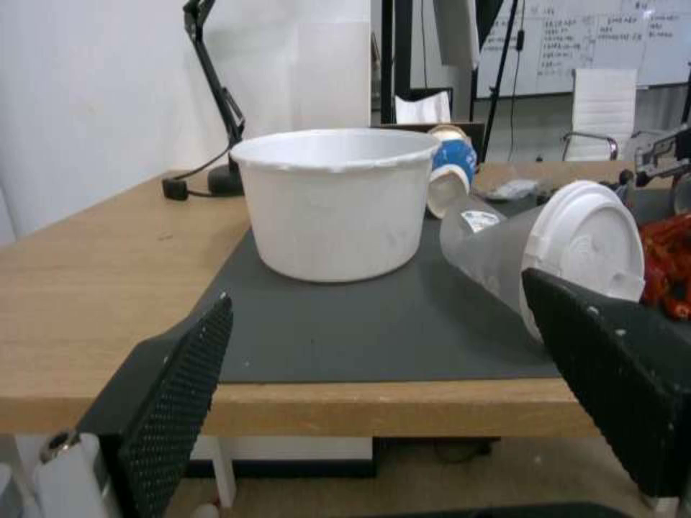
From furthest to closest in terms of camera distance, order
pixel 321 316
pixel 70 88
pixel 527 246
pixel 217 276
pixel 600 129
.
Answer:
pixel 600 129 → pixel 70 88 → pixel 217 276 → pixel 321 316 → pixel 527 246

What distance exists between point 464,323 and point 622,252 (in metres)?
0.108

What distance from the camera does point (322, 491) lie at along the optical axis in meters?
1.075

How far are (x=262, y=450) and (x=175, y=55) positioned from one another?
0.849 metres

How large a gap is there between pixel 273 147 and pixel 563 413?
0.371 m

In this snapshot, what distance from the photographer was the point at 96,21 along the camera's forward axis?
0.745m

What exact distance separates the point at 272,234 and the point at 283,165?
0.198 ft

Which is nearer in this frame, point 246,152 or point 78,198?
point 246,152

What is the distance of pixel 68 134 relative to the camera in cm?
81.1

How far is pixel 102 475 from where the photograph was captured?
2.47 inches

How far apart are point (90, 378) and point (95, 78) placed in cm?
74.9

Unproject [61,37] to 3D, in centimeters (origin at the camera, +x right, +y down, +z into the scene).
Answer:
(-60.8, -36.3, 75.2)

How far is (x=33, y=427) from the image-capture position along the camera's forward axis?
23.3 cm

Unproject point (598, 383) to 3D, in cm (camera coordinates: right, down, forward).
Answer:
(6.1, 2.2, 8.6)

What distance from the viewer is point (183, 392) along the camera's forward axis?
8.5 cm

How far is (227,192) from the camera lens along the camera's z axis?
63.3cm

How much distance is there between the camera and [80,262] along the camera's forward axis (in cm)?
40.6

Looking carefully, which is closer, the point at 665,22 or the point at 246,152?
the point at 246,152

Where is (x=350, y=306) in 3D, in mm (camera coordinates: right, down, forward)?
(4, 28, 307)

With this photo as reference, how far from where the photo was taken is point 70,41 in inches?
29.74

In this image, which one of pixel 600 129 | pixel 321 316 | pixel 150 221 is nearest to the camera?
pixel 321 316

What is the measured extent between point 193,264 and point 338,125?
460 mm

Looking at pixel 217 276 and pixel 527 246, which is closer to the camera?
pixel 527 246
